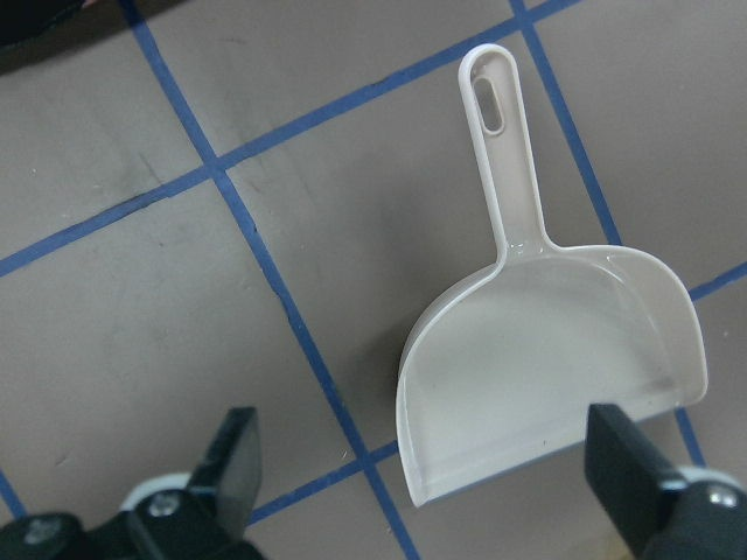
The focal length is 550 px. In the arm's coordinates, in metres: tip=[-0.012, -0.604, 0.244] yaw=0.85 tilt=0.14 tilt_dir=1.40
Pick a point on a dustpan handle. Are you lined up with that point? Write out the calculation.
Dustpan handle: pixel (488, 75)
Going straight down, the gripper lands at: (367, 288)
Offset right in the image ≈ 0.080 m
Offset up in the image ≈ 0.144 m
Image right, in the arm's axes = (cos(yaw), sin(yaw)) = (cos(0.85), sin(0.85)) = (0.660, 0.751)
Image up, in the arm's axes = (-sin(yaw), cos(yaw)) = (-0.751, 0.660)
Move = offset right × image right + offset up × image up = 0.080 × (0.660, 0.751) + 0.144 × (-0.751, 0.660) = (-0.055, 0.155) m
Goal = tip + move = (-0.012, -0.604) + (-0.055, 0.155) = (-0.067, -0.449) m
Length of the move = √((-0.055)² + 0.155²) = 0.164 m
Lined up (within 0.02 m)? 0.164 ≥ 0.02, so no
